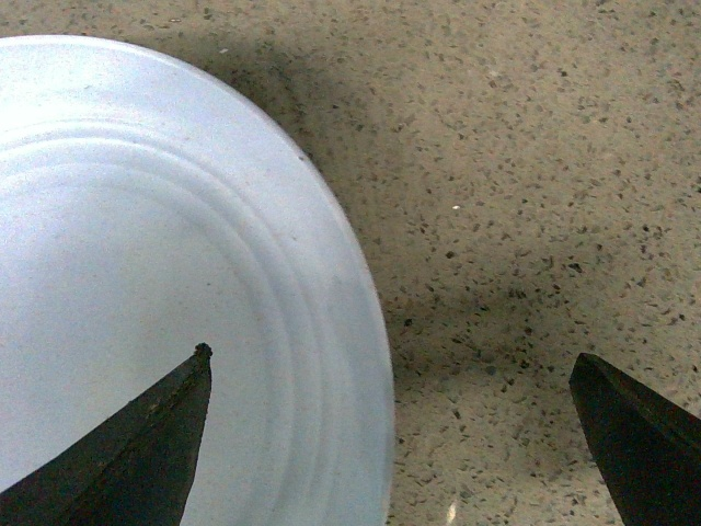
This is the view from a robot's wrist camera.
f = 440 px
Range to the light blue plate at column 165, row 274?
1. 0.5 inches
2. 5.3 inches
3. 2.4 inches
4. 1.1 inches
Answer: 2. 5.3 inches
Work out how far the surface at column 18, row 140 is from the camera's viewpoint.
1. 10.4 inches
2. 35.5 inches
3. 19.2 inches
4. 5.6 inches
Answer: 4. 5.6 inches
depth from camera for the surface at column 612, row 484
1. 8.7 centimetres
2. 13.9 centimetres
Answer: 1. 8.7 centimetres
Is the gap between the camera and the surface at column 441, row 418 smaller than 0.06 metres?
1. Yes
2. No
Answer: 2. No
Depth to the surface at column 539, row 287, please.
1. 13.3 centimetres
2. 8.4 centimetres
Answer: 1. 13.3 centimetres
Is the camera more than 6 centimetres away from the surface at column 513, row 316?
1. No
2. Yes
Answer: 2. Yes
